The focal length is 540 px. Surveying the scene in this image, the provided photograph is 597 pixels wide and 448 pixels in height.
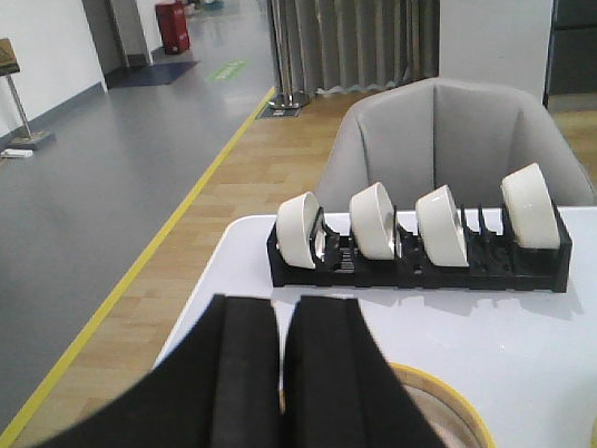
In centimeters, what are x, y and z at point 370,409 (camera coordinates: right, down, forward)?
(1.0, 2.7, 8.1)

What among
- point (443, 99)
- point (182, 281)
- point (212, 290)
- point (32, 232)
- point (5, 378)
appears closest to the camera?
point (212, 290)

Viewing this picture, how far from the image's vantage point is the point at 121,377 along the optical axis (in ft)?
5.91

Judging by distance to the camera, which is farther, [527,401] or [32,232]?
[32,232]

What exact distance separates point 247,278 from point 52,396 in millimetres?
1258

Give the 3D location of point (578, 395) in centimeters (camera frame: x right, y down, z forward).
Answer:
(29.4, 17.9, 59.0)

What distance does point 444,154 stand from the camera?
3.473 ft

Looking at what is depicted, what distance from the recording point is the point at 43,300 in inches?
88.95

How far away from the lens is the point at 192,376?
0.278 ft

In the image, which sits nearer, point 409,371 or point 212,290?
point 409,371

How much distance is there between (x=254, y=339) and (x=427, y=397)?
500mm

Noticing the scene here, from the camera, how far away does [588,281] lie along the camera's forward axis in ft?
2.45

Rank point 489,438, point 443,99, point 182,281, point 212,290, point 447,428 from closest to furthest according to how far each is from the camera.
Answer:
1. point 489,438
2. point 447,428
3. point 212,290
4. point 443,99
5. point 182,281

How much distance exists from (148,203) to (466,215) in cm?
231.9

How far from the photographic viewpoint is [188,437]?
0.07 m

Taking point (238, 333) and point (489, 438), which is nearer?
point (238, 333)

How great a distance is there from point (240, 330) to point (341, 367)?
0.068 feet

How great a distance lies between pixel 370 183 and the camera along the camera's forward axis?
1.06m

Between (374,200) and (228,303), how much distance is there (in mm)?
672

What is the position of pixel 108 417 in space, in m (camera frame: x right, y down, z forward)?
(-0.025, 0.026, 0.073)

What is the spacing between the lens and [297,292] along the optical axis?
2.619 feet

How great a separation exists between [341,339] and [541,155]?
97.1cm

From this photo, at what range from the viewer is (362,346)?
97mm
